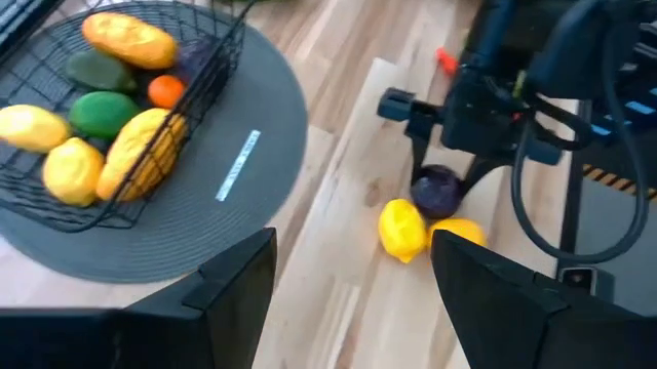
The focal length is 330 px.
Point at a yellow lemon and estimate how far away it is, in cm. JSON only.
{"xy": [402, 234], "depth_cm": 35.8}
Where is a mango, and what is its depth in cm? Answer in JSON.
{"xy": [35, 129], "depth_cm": 33.2}
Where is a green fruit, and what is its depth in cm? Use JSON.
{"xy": [101, 112], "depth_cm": 34.5}
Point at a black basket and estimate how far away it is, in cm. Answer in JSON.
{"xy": [35, 83], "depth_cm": 39.1}
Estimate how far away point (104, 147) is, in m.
0.378
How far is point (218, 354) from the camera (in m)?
0.063
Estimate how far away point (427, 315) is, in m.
0.376
